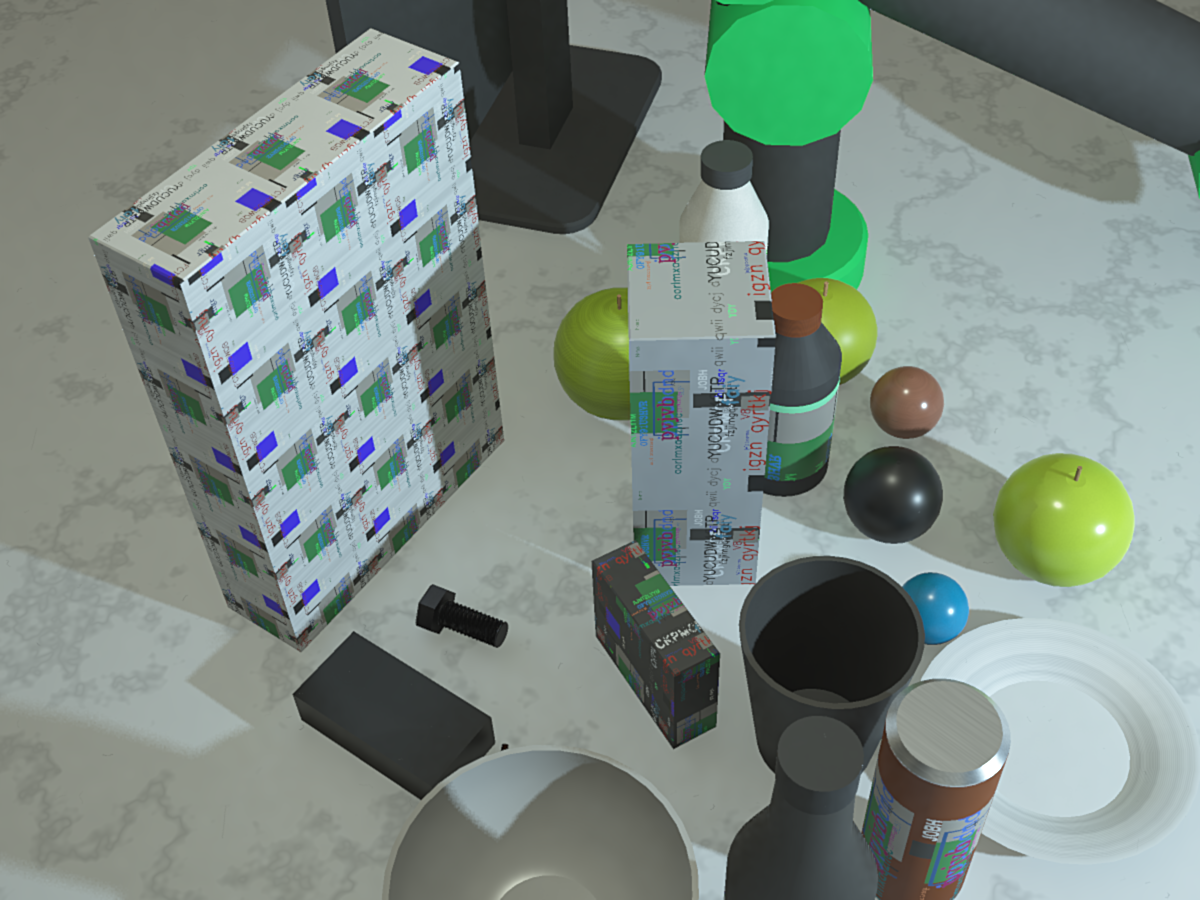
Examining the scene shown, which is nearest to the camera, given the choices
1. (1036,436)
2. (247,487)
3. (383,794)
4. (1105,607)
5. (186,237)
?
(186,237)

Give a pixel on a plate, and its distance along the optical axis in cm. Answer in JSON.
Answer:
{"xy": [1079, 740], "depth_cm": 77.3}

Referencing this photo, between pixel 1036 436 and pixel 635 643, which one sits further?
pixel 1036 436

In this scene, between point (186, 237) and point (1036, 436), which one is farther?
point (1036, 436)

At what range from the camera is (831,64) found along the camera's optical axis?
0.845m

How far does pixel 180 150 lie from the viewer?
44.89 inches

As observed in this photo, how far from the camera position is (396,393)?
2.622 feet

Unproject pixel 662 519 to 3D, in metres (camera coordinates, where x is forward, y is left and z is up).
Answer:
(0.805, -0.034, -0.038)

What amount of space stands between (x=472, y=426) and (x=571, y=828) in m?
0.259

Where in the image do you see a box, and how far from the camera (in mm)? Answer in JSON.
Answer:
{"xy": [316, 329], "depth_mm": 714}

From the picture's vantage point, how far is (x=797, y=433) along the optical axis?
85.0 centimetres

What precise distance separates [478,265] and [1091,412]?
402 millimetres

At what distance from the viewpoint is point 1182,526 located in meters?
0.869

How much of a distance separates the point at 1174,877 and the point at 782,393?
31.8cm

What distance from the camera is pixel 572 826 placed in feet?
2.421

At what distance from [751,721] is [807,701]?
0.115 metres

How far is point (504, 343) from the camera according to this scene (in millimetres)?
988

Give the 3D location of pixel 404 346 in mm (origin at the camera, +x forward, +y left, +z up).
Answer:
(786, 104, 55)

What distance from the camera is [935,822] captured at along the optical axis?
64.4cm
